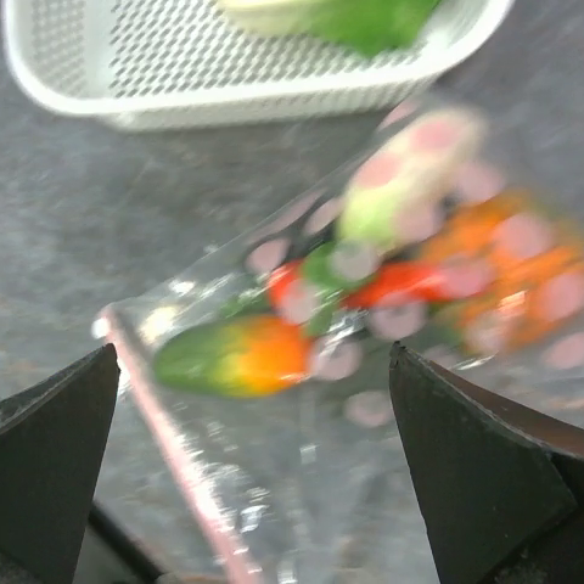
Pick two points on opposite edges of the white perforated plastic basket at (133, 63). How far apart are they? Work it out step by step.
Physical span ≈ 31.0 cm
Edge pixels: (9, 65), (455, 65)
Span in the image = 455 - 9 = 446 px
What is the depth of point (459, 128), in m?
0.288
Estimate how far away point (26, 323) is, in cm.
41.6
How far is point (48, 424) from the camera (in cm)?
9.9
